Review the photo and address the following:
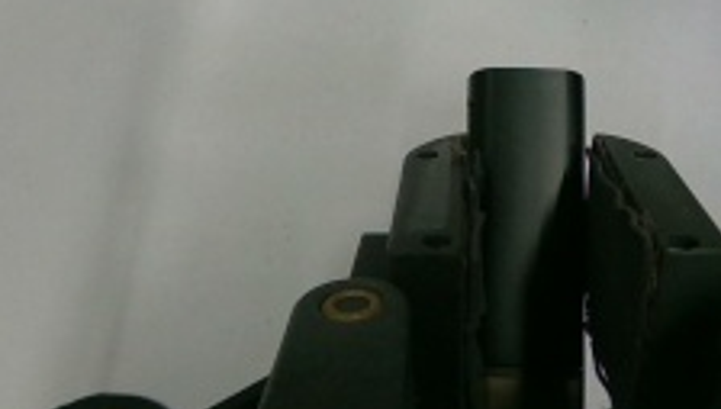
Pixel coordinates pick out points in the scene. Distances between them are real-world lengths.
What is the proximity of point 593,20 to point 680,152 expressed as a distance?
0.04m

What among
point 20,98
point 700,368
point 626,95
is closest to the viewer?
point 700,368

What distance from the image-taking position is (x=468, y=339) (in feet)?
0.26

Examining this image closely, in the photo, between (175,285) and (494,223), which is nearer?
(494,223)

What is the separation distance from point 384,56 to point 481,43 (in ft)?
0.08

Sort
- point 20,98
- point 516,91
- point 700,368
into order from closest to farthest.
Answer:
point 700,368 → point 516,91 → point 20,98

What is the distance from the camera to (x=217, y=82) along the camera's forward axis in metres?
0.17

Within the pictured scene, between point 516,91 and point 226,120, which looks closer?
point 516,91

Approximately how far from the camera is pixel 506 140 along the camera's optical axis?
0.296 feet

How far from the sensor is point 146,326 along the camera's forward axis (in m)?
0.16

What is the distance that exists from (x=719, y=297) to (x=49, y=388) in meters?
0.14

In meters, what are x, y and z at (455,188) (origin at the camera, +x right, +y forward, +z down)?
(0.012, 0.086, -0.002)

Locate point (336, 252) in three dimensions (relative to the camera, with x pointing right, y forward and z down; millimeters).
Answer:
(-5, 160, 11)

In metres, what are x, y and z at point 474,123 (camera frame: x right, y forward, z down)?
(0.016, 0.093, -0.011)

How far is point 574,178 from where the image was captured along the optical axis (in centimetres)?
9.0

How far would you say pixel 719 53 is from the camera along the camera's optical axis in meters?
0.16

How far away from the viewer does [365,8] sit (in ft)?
0.57

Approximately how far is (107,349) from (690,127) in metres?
0.14

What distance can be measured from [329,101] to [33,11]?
81 millimetres

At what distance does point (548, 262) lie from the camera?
0.09 meters

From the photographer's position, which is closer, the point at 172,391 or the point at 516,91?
the point at 516,91

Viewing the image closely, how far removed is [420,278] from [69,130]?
5.15 inches

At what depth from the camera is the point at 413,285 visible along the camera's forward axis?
2.94 inches
